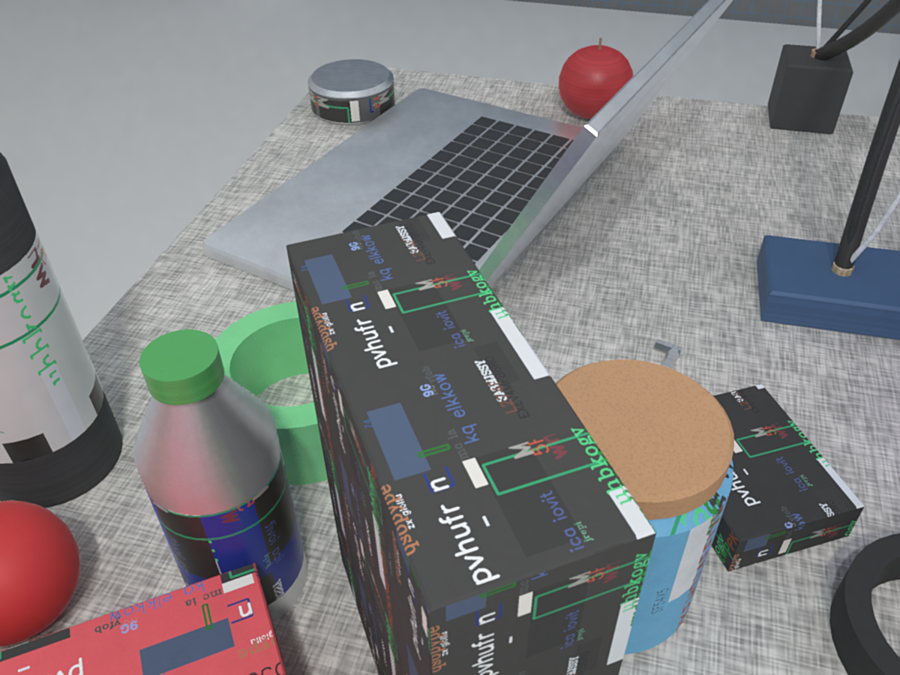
The range from the camera to the bottle @ (x=217, y=470) is 13 in.
Between the box @ (x=777, y=487) and the can @ (x=351, y=91), the nearer to the camera turns out to be the box.
Between the spot at pixel (x=730, y=401) and the spot at pixel (x=241, y=442), the one closer to the camera is the spot at pixel (x=241, y=442).
The camera sees the laptop @ (x=450, y=172) at a depth of 28 in.
The distance separating the spot at pixel (x=850, y=664) and the can @ (x=351, y=91) is roughly 24 in.
From where the picture was taken, the spot at pixel (x=332, y=360) is about 10 in away.
